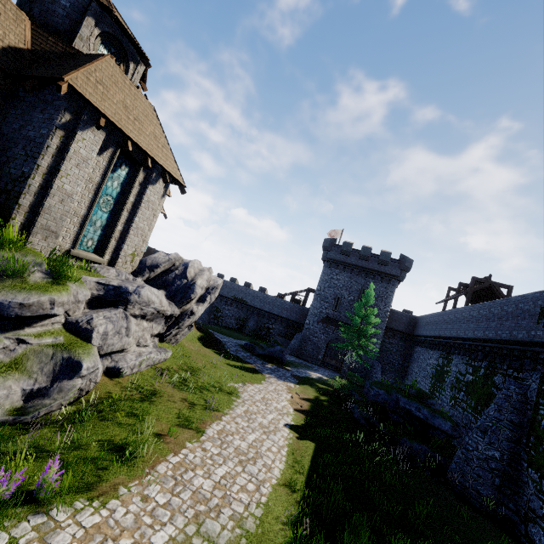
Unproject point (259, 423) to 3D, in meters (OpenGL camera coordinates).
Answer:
(-0.56, -6.84, -12.27)

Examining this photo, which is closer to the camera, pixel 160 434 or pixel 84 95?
pixel 160 434

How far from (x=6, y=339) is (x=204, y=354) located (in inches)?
509

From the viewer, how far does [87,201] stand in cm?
1130

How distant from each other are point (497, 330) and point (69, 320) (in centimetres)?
2112

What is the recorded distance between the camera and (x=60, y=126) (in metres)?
9.66

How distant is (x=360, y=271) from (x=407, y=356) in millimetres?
12716

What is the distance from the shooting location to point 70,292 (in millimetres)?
8734

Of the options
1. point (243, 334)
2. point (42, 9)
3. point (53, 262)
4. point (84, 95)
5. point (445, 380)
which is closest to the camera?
point (53, 262)

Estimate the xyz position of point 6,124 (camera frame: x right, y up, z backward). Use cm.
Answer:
(-1000, 555, -1024)

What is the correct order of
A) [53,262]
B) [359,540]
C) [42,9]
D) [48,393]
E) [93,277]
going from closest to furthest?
[359,540], [48,393], [53,262], [93,277], [42,9]

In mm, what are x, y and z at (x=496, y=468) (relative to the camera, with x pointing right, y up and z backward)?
(10003, -8755, -12102)

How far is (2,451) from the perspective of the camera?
6.17 meters

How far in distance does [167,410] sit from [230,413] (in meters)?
3.11

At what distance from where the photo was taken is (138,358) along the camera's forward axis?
37.1 ft

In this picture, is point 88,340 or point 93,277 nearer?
point 88,340

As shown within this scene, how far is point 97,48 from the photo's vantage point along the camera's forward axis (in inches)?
533

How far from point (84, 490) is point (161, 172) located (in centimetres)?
1296

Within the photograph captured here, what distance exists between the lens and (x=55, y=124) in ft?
31.3

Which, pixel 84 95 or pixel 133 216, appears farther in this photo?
pixel 133 216

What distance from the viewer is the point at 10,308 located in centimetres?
722

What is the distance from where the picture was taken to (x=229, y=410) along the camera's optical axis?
41.1ft

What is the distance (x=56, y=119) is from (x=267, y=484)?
14.1 metres
